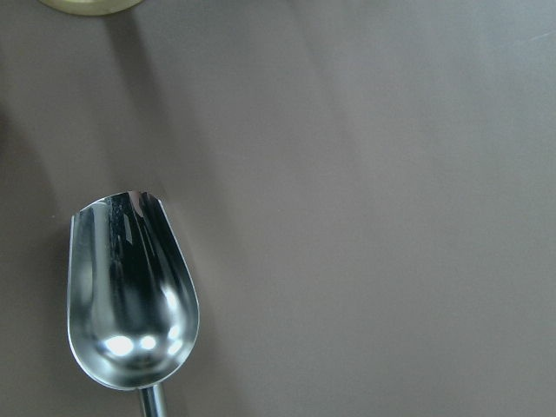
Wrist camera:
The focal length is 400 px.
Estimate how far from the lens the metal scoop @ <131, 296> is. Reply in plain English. The metal scoop @ <131, 296> appears at a camera distance of 12.2 in.
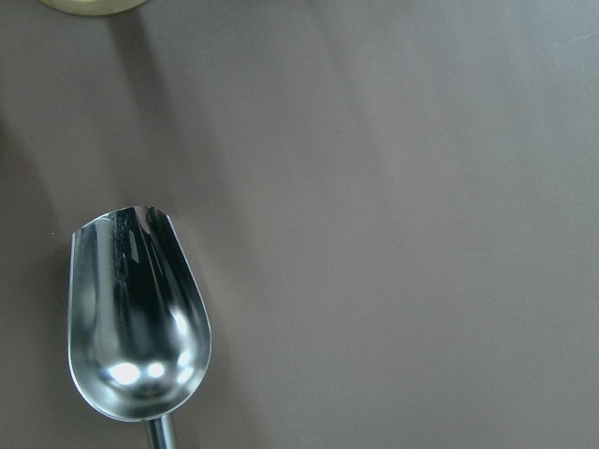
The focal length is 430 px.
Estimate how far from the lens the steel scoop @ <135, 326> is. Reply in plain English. The steel scoop @ <135, 326> appears at a camera distance of 12.1 in.
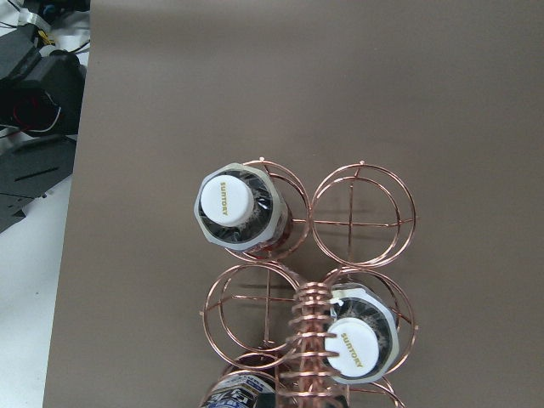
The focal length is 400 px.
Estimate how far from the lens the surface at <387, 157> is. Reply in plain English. The surface at <387, 157> appears at a camera distance of 18.1 in.
